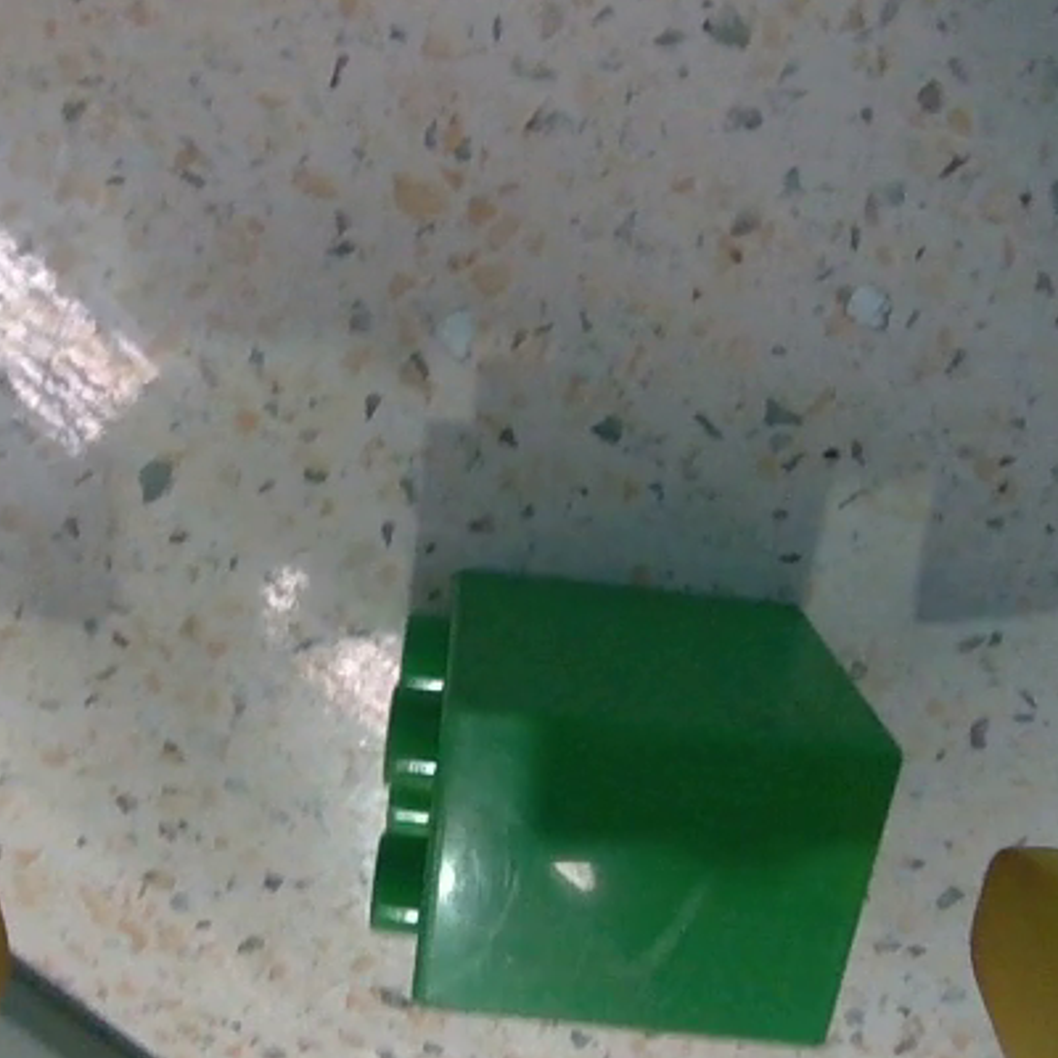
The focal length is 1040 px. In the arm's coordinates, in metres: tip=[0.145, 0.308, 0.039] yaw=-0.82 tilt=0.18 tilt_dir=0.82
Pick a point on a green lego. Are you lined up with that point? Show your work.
Green lego: pixel (638, 781)
Spot straight below the gripper: (484, 905)
Error right in the image ≈ 0.013 m
Error up in the image ≈ 0.014 m
Image right, in the arm's axes = (cos(yaw), sin(yaw)) = (cos(-0.82), sin(-0.82)) = (0.682, -0.731)
Image up, in the arm's axes = (-sin(yaw), cos(yaw)) = (0.731, 0.682)
Move = error right · image right + error up · image up = 0.013 · (0.682, -0.731) + 0.014 · (0.731, 0.682) = (0.019, 0.000) m
New position = tip + move = (0.145, 0.308) + (0.019, 0.000) = (0.164, 0.308) m
Length of the move = √(0.019² + 0.000²) = 0.019 m
Lined up (within 0.02 m)? 0.019 < 0.02, so yes
